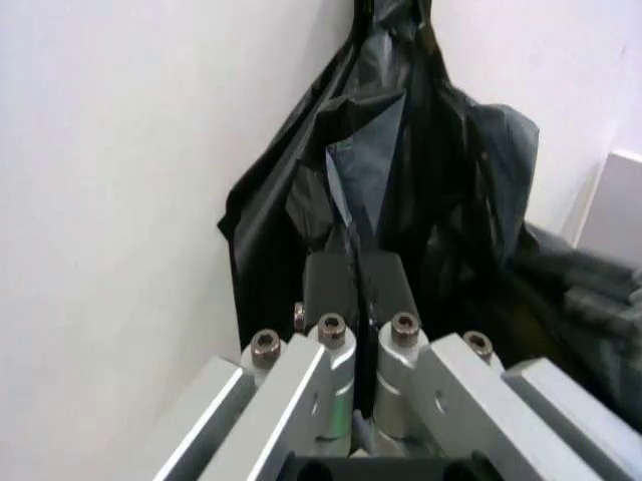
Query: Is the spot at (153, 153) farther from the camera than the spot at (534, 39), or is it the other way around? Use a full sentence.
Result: Comparing the spot at (153, 153) with the spot at (534, 39), the object at greater depth is the spot at (534, 39).
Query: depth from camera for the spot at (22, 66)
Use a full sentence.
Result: The z-distance from the camera to the spot at (22, 66) is 7.3 inches.
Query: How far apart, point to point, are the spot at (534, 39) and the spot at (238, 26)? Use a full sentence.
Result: The segment joining the spot at (534, 39) and the spot at (238, 26) has a length of 14.0 inches.
